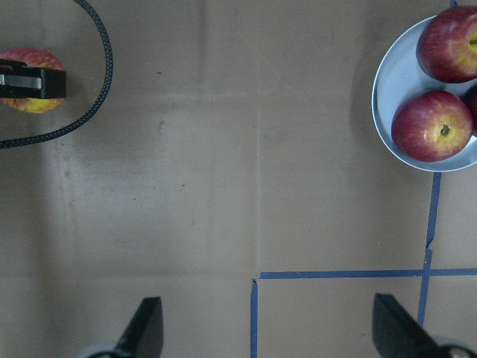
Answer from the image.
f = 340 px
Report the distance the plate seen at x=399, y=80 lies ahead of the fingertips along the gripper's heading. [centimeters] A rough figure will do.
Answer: approximately 27 centimeters
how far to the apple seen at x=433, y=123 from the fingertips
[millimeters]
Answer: approximately 298 millimeters
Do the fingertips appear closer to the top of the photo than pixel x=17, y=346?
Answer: yes
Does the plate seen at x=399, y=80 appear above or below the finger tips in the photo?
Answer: above
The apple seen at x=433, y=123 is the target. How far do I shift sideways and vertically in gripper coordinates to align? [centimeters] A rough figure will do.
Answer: right: 19 centimeters, then up: 10 centimeters
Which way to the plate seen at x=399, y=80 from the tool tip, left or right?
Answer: right
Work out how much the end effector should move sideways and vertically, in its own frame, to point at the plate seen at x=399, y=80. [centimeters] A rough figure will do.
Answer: right: 18 centimeters, then up: 15 centimeters
